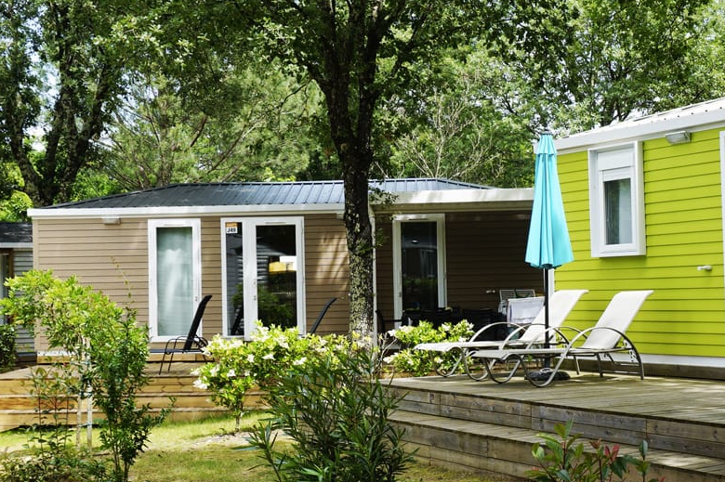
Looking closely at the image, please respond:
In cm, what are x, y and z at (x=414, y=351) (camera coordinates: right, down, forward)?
(53, 111, 996)

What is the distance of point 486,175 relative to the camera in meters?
27.2

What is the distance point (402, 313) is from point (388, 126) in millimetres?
3028

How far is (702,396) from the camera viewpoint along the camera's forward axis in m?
7.07

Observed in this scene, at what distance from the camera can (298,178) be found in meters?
29.3

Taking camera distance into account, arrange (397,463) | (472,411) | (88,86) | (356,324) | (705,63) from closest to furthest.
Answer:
(397,463) → (472,411) → (356,324) → (88,86) → (705,63)

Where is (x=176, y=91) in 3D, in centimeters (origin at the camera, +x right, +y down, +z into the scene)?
(-358, -289, 1949)

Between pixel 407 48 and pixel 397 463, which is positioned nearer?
pixel 397 463

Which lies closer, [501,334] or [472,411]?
[472,411]

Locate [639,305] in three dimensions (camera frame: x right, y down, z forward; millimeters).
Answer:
(2475, 572, 8706)

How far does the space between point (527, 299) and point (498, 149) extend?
49.0ft

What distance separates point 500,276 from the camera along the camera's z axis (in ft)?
54.0

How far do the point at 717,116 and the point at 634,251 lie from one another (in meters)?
1.53

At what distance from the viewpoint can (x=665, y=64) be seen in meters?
17.7

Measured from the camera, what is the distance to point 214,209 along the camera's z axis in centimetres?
1564

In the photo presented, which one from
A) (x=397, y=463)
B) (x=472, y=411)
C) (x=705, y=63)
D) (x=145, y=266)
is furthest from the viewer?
(x=705, y=63)

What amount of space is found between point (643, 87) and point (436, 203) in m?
10.4

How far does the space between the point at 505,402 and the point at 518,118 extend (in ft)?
63.7

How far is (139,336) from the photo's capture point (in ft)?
22.7

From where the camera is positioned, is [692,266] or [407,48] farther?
[407,48]

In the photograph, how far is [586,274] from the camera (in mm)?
9832

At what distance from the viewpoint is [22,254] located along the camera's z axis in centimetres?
2055

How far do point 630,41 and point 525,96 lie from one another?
19.6 feet
